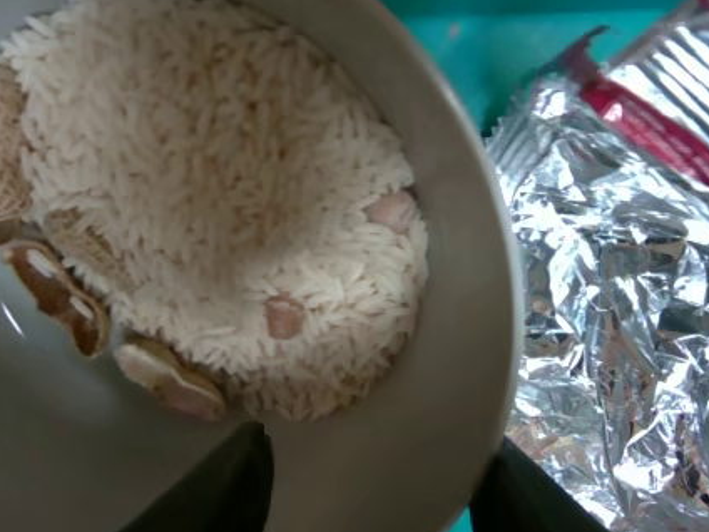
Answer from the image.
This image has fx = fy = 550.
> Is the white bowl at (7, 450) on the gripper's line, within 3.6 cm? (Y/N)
N
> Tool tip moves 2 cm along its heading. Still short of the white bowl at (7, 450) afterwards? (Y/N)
N
